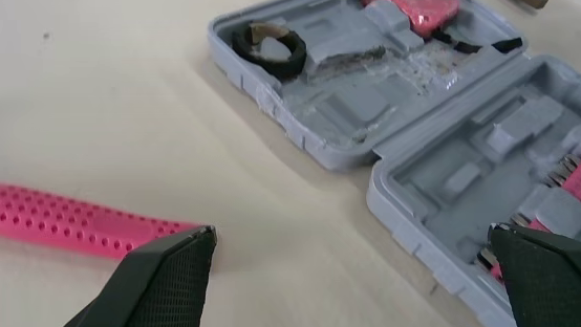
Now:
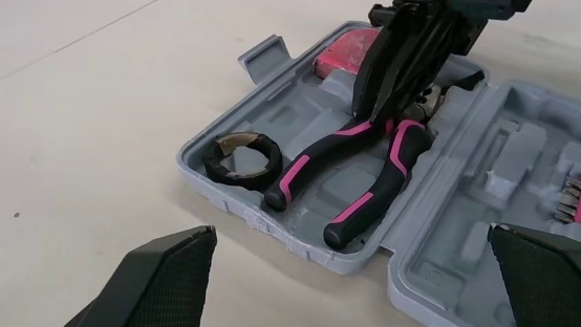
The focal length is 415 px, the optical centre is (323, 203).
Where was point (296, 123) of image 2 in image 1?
[328, 34]
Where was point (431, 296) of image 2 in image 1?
[403, 200]
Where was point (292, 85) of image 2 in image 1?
[335, 0]
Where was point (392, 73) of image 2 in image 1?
moved
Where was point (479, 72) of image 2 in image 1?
[518, 39]
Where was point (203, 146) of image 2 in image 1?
[236, 24]
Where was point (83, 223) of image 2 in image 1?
[106, 62]
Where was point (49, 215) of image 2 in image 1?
[77, 47]
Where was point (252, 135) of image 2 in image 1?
[284, 30]
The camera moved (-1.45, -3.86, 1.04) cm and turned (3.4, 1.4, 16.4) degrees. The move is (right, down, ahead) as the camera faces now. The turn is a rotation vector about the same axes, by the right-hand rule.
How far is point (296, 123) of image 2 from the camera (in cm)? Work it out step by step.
Same point in image 1: (328, 34)
Lens distortion: small
Corrected for the turn = (328, 34) rotated by (-3.4, -1.4, -16.4) degrees = (275, 68)
Disparity in y = 68 - 123 = -55 px
Pixels from centre = 68 - 203 = -135 px
Depth = (focal length * move down - pixels from centre * move ahead) / disparity = (415 * (-3.86) - (-135) * 1.04) / (-55) = (-1601.9 - (-140.4)) / (-55) = -1461.5 / (-55) = 26.6 cm
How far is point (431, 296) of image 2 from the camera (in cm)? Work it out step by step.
Same point in image 1: (403, 200)
Lens distortion: small
Corrected for the turn = (403, 200) rotated by (-3.4, -1.4, -16.4) degrees = (392, 203)
Disparity in y = 203 - 296 = -93 px
Pixels from centre = 203 - 203 = 0 px
Depth = (focal length * move down - pixels from centre * move ahead) / disparity = (415 * (-3.86) - 0 * 1.04) / (-93) = (-1601.9 - 0) / (-93) = -1601.9 / (-93) = 17.2 cm
